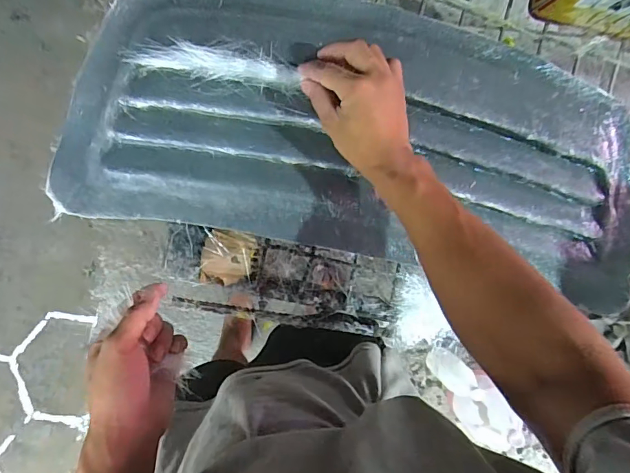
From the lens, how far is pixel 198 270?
0.50 m

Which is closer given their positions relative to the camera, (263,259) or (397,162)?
(397,162)

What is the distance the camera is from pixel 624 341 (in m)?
0.55

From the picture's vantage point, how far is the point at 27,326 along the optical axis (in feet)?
4.12

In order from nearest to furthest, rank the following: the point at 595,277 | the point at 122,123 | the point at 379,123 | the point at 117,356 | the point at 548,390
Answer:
the point at 548,390 → the point at 117,356 → the point at 379,123 → the point at 122,123 → the point at 595,277

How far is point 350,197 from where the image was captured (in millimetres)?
480

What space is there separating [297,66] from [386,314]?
307mm

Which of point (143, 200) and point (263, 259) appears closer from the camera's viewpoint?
point (143, 200)

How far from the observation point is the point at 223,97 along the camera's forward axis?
1.534ft

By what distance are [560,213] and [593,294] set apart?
0.11 meters

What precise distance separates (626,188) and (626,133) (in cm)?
6.4

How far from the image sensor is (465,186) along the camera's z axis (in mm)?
497

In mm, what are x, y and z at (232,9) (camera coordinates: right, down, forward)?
(-89, -242, 462)

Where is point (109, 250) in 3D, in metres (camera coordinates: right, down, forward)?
(-0.599, 0.039, 1.269)

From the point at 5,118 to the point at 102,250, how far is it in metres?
0.46

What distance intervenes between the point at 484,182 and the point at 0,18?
1413 mm

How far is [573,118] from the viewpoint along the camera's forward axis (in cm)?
50.5

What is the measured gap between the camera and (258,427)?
42.5 cm

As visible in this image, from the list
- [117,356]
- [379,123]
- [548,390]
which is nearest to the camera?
[548,390]

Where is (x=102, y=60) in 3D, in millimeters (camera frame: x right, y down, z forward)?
(-223, -185, 453)

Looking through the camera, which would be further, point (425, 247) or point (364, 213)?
point (364, 213)

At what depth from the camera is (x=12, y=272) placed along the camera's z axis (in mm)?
1257

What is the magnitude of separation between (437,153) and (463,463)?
1.057ft
